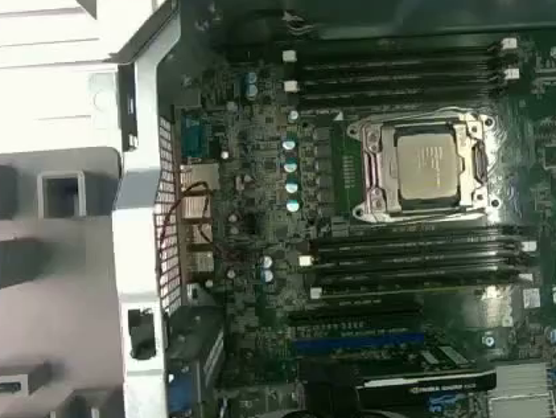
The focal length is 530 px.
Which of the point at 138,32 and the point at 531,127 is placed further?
the point at 531,127

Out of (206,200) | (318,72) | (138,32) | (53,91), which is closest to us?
(138,32)

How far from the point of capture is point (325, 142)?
35.4 centimetres

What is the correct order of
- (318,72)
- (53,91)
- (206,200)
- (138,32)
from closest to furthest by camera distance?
(138,32)
(206,200)
(318,72)
(53,91)

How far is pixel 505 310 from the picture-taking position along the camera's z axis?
0.356 meters

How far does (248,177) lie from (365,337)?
0.436ft

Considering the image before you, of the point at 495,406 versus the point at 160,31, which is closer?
the point at 160,31

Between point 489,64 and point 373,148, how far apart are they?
10.0 centimetres

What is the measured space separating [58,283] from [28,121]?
0.118 m

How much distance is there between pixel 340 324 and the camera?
35.6 centimetres

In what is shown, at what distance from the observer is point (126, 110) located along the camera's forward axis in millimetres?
224

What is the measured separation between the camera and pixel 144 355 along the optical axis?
20.8 cm

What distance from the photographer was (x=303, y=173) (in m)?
0.356

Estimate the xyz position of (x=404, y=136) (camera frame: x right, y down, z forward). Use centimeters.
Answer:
(8.6, -4.9, 34.9)

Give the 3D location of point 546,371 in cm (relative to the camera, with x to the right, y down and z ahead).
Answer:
(18.2, 11.0, 35.1)

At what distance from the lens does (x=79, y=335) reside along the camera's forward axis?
37.3 cm

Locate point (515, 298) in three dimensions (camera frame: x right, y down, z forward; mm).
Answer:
(163, 61, 356)

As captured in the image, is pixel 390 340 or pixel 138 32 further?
pixel 390 340

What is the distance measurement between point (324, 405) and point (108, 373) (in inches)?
10.72

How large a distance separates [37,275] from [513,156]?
341 mm

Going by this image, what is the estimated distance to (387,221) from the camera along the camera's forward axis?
354 mm

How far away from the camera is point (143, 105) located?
0.730 ft

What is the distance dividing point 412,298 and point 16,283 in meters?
0.266
